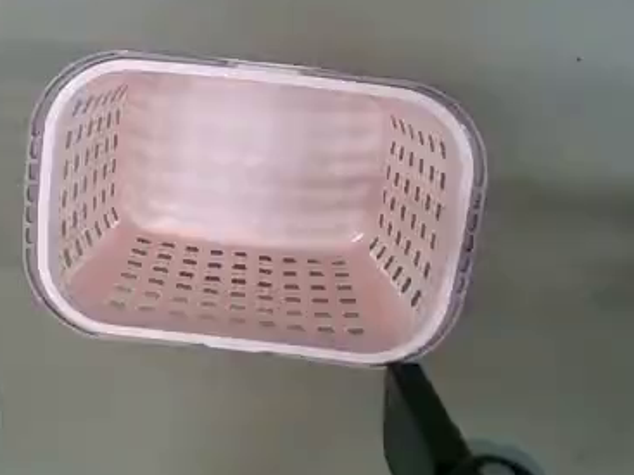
Keeping the camera still, which direction would the pink basket at (218, 204) have to move to be centred left-to-right in the image? Pick left or right.
[1] right
[2] left
=> [1] right
Is the pink basket at (218, 204) more than 500 millimeters wide from edge to edge?
[1] Yes
[2] No
=> [2] No
